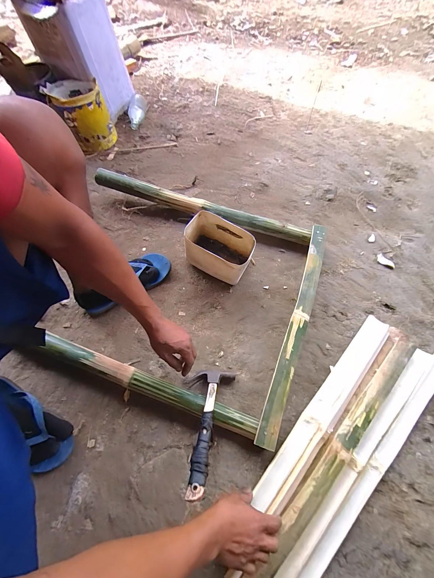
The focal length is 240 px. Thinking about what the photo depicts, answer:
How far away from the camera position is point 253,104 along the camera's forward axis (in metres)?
1.04

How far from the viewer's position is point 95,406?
591mm

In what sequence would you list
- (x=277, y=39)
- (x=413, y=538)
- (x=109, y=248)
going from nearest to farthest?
(x=109, y=248) < (x=413, y=538) < (x=277, y=39)

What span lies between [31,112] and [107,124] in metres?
0.76

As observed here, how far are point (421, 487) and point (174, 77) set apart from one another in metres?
1.76

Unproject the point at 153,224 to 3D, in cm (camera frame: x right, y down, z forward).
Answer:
(-21.0, -21.5, 79.2)

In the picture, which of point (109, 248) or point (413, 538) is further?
point (413, 538)

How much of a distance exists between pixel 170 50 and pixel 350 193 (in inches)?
54.53

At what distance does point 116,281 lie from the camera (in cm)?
39.1

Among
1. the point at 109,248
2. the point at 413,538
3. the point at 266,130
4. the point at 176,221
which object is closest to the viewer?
the point at 109,248

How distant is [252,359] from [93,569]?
447mm

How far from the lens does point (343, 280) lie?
0.70 meters

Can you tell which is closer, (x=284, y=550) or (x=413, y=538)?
(x=284, y=550)

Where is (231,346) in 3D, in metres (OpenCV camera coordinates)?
(0.038, 0.154, 0.634)

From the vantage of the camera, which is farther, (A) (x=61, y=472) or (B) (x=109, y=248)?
(A) (x=61, y=472)

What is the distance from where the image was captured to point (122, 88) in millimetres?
1022

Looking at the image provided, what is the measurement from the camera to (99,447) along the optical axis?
55.2cm

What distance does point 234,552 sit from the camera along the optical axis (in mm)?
375

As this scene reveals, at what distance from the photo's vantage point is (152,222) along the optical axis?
0.79m

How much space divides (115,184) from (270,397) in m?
0.78

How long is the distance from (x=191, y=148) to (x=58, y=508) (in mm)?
1131

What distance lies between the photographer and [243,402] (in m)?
0.58

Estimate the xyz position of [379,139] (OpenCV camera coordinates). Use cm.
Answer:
(68.0, -62.8, 99.7)
